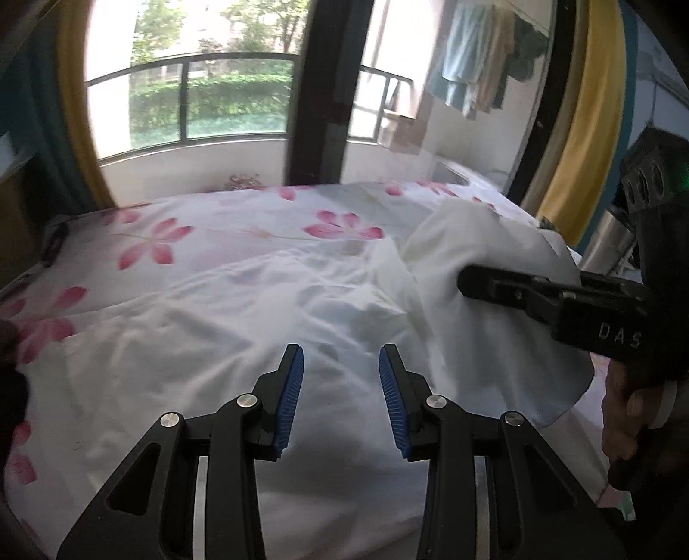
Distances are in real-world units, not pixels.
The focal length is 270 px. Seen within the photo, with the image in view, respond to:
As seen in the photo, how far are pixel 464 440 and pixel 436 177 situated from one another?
7.813 feet

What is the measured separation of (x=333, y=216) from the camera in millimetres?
369

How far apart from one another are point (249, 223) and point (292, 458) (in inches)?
10.94

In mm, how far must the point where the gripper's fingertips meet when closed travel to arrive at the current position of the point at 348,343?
79

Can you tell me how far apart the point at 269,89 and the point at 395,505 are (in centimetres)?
192.7

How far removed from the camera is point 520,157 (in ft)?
2.299

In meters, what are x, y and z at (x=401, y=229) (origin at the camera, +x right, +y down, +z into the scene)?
(0.087, -0.077, 0.372)

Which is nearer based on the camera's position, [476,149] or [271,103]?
[271,103]

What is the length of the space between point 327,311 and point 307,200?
229 mm

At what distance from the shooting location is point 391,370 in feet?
0.333

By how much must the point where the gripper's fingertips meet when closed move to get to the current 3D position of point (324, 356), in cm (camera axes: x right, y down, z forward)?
(-1.2, 2.0, 6.5)

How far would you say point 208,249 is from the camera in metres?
0.273

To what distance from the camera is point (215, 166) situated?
1451 mm

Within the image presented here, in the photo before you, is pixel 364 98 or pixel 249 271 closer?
pixel 249 271

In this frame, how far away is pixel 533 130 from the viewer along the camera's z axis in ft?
1.995

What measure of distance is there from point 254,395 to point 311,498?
9.7 centimetres

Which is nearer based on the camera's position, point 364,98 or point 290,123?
point 290,123

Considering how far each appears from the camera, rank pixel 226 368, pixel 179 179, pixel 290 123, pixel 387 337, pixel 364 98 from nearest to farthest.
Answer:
pixel 226 368 < pixel 387 337 < pixel 290 123 < pixel 179 179 < pixel 364 98

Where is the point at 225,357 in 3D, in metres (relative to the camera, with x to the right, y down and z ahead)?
(-0.090, 0.058, 0.189)

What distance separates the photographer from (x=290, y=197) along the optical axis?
1.304ft

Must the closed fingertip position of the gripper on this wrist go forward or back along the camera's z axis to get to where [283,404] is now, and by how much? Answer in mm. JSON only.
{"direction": "back", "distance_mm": 46}

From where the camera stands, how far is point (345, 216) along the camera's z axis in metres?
0.374

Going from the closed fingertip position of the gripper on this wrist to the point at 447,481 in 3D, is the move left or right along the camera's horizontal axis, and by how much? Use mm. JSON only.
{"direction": "right", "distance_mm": 26}

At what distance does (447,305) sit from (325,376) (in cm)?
9.7

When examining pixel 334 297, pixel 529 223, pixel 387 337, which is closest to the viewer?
pixel 387 337

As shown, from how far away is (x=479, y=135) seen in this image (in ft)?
5.651

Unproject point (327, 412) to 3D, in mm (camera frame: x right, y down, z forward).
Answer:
(-9, 86, 162)
